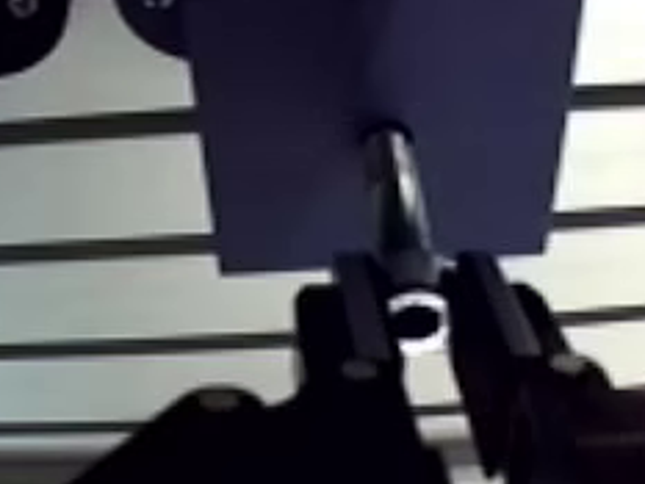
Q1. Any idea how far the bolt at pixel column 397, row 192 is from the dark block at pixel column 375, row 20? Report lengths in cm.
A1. 3.1 cm

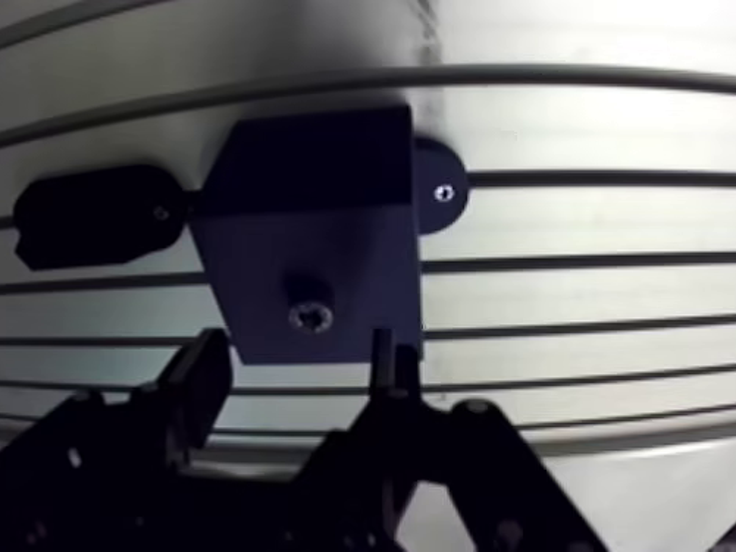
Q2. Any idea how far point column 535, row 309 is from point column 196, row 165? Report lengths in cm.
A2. 18.7 cm

